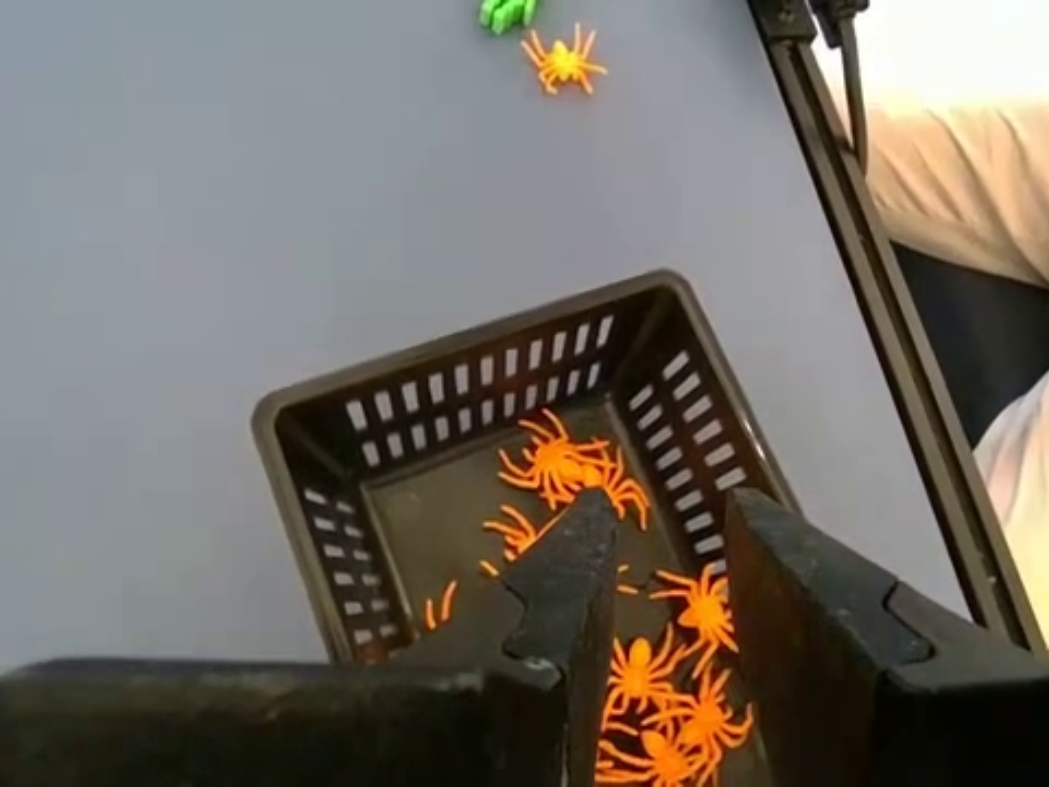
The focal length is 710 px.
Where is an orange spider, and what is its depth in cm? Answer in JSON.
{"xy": [700, 718], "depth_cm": 19.2}
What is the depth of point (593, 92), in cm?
26.7
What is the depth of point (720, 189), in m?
0.264
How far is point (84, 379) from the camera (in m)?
0.201
